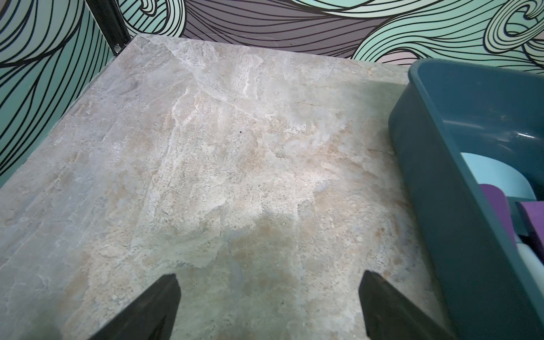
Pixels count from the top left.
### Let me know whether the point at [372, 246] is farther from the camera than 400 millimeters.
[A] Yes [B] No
B

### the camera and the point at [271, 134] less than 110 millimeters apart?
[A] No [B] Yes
A

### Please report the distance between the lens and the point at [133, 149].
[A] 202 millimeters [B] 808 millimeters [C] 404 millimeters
A

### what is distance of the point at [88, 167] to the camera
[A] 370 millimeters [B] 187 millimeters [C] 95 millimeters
B

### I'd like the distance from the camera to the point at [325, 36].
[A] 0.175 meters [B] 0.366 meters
B

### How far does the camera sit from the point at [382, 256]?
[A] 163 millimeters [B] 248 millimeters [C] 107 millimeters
A

